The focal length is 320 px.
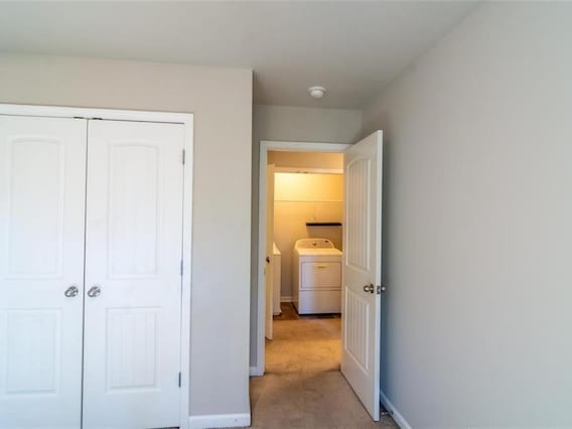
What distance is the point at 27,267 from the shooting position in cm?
195

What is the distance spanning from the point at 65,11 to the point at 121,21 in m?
0.24

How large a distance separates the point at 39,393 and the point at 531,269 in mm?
2715

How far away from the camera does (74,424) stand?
1982mm

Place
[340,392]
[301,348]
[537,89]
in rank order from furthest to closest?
[301,348] → [340,392] → [537,89]

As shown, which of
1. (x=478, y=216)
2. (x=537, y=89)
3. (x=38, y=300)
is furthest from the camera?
(x=38, y=300)

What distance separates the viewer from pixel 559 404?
1.10 meters

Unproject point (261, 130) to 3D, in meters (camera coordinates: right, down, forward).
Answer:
(-0.22, -0.75, 2.83)

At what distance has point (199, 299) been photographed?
6.85ft

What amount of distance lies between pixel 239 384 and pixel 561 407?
168 cm

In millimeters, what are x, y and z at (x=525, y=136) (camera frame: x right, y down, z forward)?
(920, -300, 1239)

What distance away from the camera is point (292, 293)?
17.1ft

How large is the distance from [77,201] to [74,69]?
0.83 m

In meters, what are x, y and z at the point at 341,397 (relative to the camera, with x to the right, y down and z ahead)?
(0.43, 1.42, 2.49)

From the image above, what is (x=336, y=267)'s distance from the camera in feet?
15.1

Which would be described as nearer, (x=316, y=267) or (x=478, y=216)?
(x=478, y=216)

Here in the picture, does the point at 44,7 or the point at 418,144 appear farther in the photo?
the point at 418,144

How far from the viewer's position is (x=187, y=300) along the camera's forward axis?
2074 millimetres

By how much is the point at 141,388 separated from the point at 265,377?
109cm

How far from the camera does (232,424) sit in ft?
6.87

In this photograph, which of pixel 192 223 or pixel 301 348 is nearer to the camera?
pixel 192 223

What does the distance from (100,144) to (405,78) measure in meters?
2.04

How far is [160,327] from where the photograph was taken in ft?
6.77
